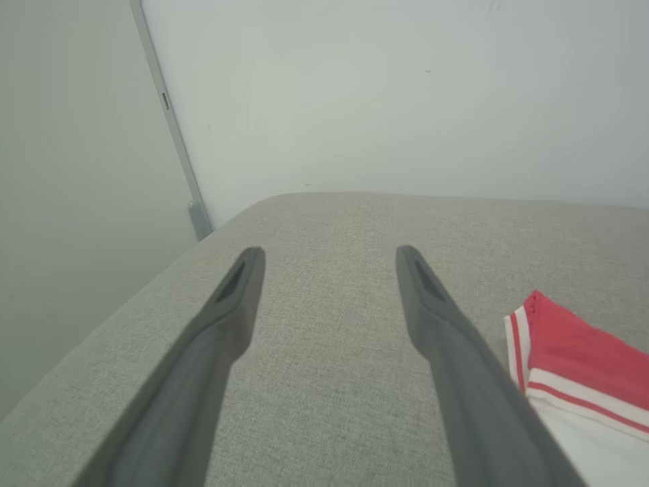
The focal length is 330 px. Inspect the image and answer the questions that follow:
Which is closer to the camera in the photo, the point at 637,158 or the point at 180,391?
the point at 180,391

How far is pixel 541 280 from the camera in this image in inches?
11.33

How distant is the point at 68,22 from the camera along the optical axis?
1.920 feet

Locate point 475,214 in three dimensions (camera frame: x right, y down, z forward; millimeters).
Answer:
(194, -37, 412)

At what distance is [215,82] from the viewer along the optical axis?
757mm

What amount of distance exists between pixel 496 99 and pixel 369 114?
23.5 cm

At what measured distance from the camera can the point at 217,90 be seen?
76.4 centimetres

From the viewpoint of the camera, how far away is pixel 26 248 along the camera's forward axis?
0.59m

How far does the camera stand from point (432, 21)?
534mm

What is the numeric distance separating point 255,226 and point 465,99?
1.427 feet

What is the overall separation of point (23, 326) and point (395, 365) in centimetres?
69.1

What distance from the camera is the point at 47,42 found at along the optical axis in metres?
0.56

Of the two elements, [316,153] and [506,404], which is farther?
[316,153]

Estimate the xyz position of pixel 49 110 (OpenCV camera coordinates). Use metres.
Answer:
(-0.488, -0.236, 0.588)

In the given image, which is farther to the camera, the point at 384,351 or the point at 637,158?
the point at 637,158

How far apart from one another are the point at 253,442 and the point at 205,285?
19.7cm

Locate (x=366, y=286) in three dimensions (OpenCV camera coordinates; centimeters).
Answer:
(4.1, 4.1, 32.0)

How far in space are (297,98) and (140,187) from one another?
42.2 cm

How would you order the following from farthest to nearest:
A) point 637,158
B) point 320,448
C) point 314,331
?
point 637,158 > point 314,331 > point 320,448

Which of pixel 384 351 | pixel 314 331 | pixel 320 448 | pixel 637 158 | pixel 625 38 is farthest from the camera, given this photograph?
pixel 637 158

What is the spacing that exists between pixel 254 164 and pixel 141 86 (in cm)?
29.8

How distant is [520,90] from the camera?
21.00 inches

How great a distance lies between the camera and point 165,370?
0.07 meters
